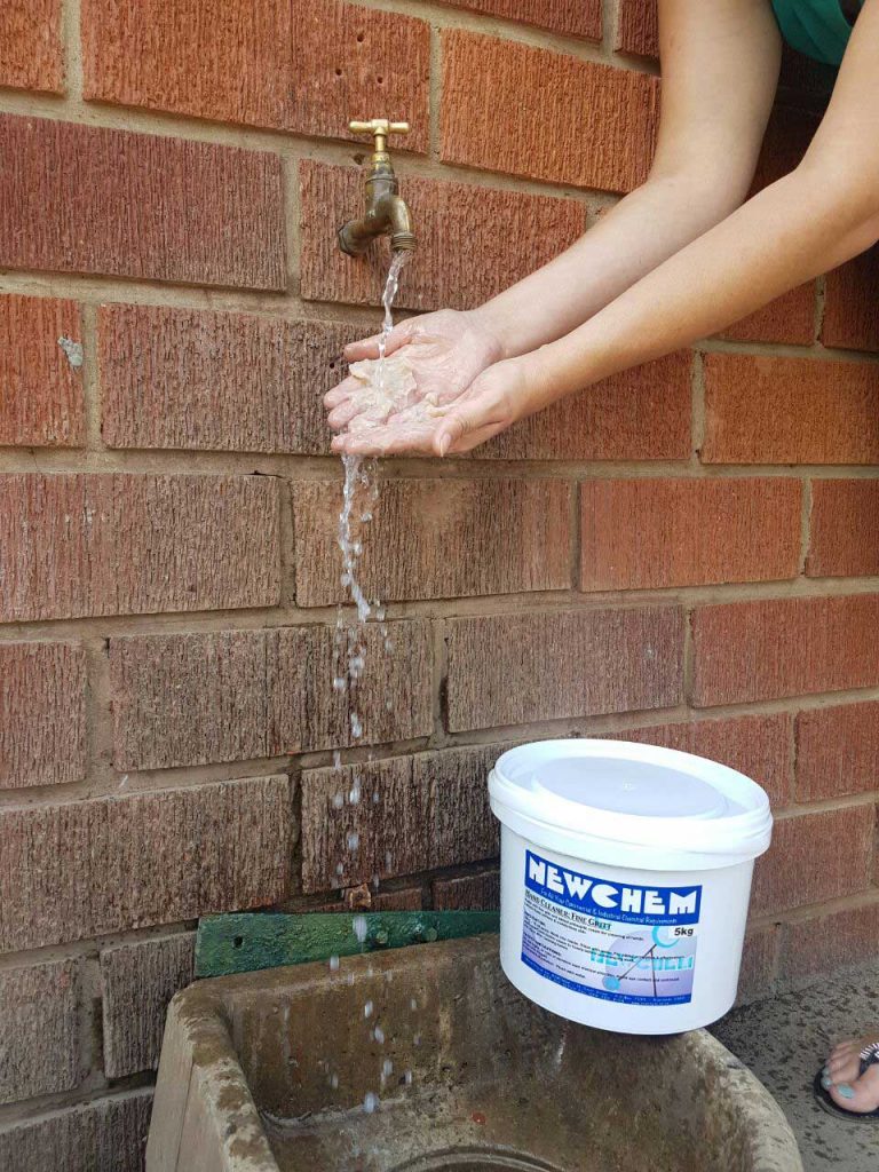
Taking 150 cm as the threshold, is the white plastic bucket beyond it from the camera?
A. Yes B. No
B

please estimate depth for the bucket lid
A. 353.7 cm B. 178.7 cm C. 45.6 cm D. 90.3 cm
D

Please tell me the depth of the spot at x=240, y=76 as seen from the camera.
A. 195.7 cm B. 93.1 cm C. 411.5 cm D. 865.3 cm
B

